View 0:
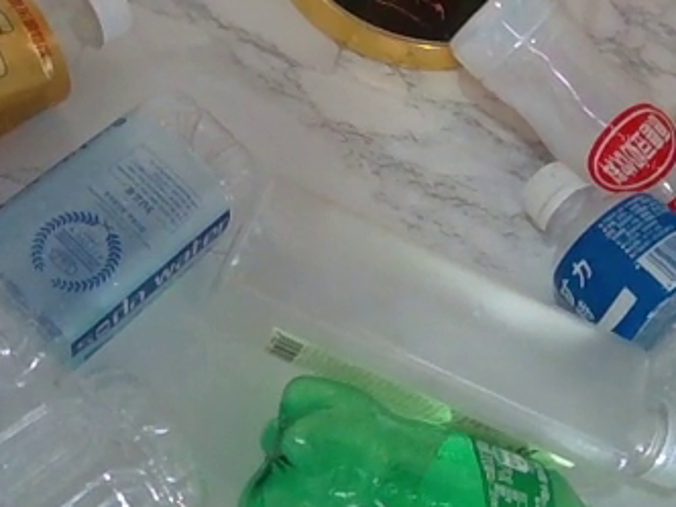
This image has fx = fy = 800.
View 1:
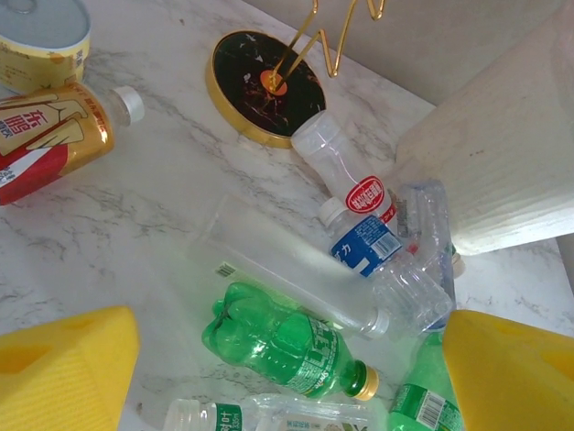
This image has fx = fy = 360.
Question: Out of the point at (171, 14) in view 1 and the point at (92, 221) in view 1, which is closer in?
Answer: point at (92, 221) in view 1

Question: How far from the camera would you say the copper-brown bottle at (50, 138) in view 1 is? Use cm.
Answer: 24.4

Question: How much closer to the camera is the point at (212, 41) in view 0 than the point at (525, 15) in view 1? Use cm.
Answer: 12.8

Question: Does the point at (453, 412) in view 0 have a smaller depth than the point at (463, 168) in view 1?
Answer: Yes.

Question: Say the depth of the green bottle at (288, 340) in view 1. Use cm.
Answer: 27.7

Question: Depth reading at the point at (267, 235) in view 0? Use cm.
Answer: 30.0

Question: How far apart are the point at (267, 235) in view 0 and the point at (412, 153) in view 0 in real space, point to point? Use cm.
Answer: 12.2

